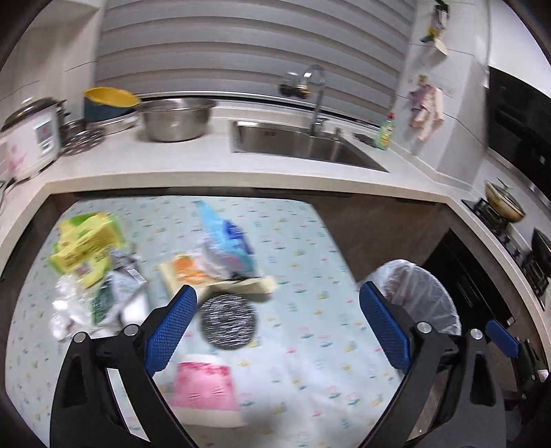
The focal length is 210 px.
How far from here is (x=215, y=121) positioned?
80.9 centimetres

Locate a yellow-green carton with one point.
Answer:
[86,241]

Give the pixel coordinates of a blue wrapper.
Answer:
[227,237]

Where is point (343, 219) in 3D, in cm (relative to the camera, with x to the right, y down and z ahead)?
(22.0, -1.3, 66.9)

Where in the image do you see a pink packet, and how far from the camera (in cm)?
[203,385], 15.6 cm

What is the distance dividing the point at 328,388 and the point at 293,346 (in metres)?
0.077

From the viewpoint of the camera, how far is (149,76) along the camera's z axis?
67.1cm

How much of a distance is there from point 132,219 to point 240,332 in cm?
33.4

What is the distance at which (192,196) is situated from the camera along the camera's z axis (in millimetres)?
478

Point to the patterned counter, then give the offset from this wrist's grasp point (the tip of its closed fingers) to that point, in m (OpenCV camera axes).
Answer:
(303, 248), offset (0.053, 0.013, 0.274)

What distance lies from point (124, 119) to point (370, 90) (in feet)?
4.088

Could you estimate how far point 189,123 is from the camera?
54.3 cm

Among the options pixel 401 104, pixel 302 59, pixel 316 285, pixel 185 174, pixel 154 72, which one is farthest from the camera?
pixel 401 104

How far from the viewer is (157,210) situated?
0.416 m

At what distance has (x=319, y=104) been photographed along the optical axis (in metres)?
0.820

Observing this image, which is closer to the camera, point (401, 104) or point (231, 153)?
point (231, 153)

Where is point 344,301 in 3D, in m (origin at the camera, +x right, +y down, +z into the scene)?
(0.112, 0.128, 0.320)

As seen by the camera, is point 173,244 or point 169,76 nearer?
point 173,244

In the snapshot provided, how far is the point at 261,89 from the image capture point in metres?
0.869

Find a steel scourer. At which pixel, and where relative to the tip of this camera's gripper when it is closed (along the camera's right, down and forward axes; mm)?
[228,318], offset (-57, 80, 104)

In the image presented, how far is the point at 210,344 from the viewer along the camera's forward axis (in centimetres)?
23.3

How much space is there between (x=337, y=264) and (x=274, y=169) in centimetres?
26.8
